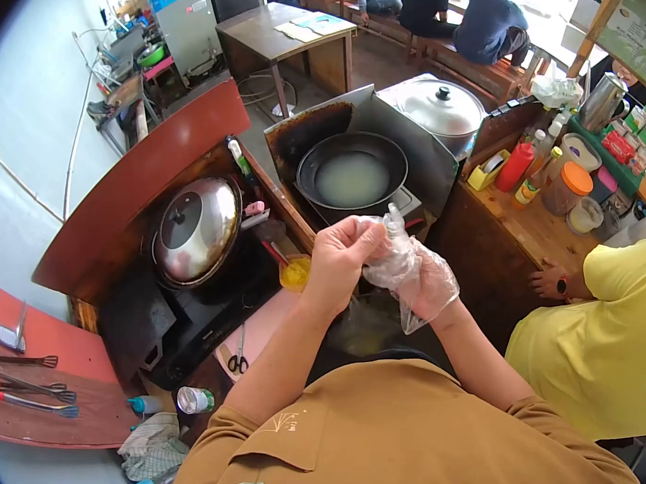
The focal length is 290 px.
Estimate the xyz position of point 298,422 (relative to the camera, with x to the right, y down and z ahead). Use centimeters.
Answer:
(-3.4, 18.7, 26.1)

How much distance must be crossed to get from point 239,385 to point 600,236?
3.812 ft

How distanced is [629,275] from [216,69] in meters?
3.74

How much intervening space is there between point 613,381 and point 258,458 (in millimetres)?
588

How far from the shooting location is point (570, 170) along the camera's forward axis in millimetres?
650

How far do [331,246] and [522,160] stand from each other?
0.74 m

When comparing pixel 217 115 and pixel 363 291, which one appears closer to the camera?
pixel 217 115

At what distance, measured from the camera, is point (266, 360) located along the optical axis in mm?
341

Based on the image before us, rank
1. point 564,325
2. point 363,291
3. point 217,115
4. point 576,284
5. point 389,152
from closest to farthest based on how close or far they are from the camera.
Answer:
point 564,325
point 576,284
point 217,115
point 389,152
point 363,291

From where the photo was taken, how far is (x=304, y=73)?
246.0 centimetres

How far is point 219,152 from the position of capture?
2.716 ft

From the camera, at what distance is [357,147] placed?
2.811ft

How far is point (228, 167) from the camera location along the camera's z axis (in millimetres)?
832

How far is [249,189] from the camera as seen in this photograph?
0.86m

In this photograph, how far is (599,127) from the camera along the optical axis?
0.65 metres

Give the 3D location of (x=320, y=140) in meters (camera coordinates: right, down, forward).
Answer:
(-0.018, -0.327, 0.896)

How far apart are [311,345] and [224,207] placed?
1.633ft

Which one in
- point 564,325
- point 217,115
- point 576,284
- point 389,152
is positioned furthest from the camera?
point 389,152

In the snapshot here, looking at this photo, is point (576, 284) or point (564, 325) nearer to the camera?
point (564, 325)

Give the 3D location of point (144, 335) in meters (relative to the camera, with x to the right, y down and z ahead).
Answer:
(-0.540, 0.253, 0.698)

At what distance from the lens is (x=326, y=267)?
329mm

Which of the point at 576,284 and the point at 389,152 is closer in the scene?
the point at 576,284

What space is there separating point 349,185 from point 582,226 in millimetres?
817
